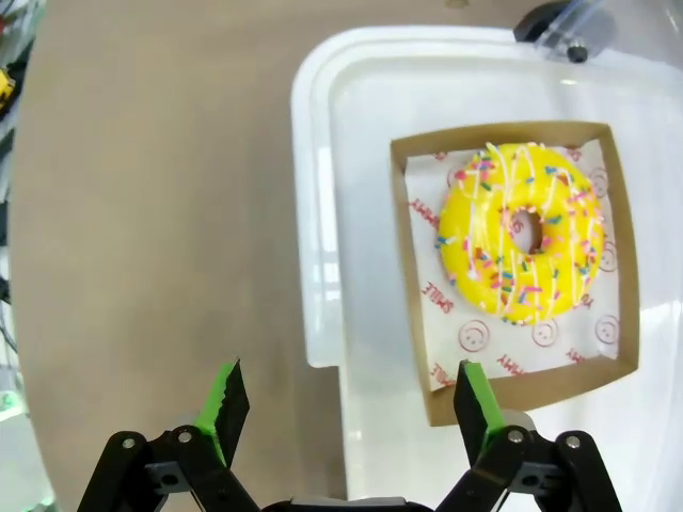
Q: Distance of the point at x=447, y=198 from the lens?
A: ~18.3cm
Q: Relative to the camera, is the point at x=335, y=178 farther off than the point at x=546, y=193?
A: yes
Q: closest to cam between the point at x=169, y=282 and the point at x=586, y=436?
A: the point at x=586, y=436
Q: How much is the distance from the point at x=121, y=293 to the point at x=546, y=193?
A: ~25.6cm
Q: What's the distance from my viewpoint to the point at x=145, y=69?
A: ~21.9cm
